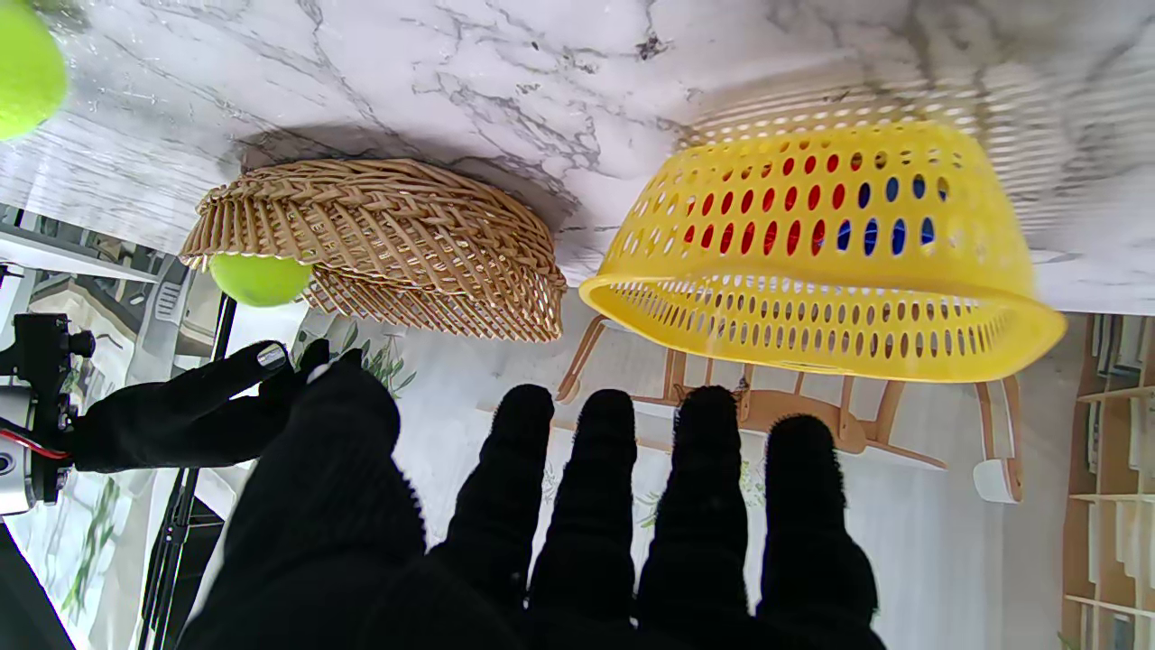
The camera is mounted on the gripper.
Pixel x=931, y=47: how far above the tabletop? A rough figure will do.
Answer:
Around 0 inches.
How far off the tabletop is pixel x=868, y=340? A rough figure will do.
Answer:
Around 2 inches.
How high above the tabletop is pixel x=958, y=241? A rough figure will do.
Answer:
Around 2 inches.
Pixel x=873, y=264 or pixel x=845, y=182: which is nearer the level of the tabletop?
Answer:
Pixel x=845, y=182.
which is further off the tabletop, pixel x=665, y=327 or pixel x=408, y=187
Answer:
Pixel x=665, y=327.
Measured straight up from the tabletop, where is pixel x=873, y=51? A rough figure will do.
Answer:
Around 0 inches.
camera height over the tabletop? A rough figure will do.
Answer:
Around 5 inches.
